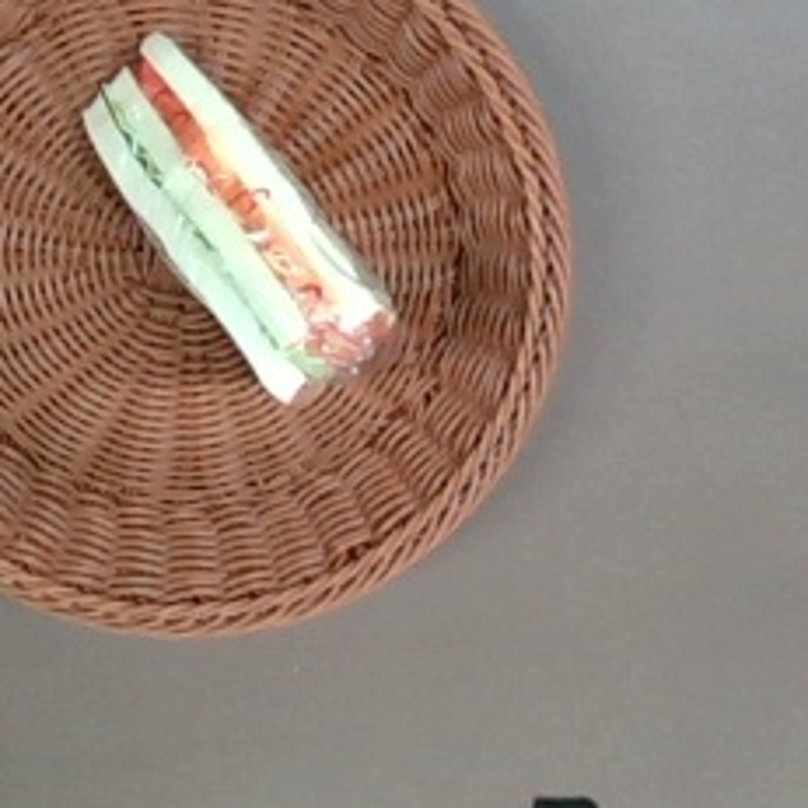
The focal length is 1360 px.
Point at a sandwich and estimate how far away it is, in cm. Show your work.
Position in the image: (222, 204)
Edges: (171, 266), (291, 175)
Size in the image = √((291 - 171)² + (266 - 175)²) = 151 px
Actual size ≈ 5.2 cm
Distance = focal length · actual size / size in the image = 1360 · 5.2 / 151 = 46.8 cm
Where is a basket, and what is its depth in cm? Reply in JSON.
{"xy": [26, 386], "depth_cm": 56.3}
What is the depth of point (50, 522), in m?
0.56
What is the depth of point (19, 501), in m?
0.56
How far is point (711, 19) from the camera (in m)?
0.56
